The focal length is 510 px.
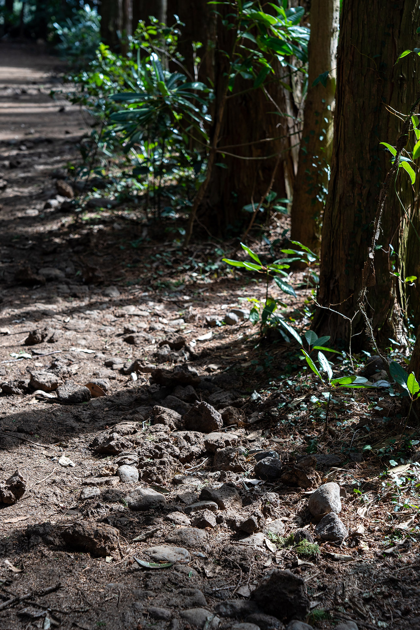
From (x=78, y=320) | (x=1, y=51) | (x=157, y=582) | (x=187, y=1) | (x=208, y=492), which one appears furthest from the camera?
(x=1, y=51)

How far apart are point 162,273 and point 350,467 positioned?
2.91 metres

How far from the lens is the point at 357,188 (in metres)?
2.70

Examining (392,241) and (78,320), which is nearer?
(392,241)

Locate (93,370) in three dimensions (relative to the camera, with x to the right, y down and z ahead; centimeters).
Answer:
(-72, 34, 315)

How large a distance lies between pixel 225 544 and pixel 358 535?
45cm

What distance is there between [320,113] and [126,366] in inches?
94.4

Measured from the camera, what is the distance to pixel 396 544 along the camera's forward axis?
5.52 ft

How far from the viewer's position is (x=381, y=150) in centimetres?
262

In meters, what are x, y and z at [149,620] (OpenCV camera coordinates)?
(-0.17, 0.86, 1.44)

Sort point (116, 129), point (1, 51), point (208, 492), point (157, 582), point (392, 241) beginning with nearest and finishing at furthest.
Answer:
point (157, 582) < point (208, 492) < point (392, 241) < point (116, 129) < point (1, 51)

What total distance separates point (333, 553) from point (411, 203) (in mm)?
1839

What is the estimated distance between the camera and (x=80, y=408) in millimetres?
2768

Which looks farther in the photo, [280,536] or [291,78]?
[291,78]

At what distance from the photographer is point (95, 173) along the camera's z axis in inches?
224

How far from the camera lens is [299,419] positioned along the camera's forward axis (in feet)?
8.04

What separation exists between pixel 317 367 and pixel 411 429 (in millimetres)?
701

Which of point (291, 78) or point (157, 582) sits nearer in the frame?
point (157, 582)

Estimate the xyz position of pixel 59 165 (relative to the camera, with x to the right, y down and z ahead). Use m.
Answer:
(-2.16, -2.14, 7.39)

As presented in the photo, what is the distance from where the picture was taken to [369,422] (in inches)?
91.0

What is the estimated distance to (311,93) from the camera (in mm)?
3906

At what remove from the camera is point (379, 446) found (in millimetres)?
2148

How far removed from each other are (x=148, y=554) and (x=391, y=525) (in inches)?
32.8
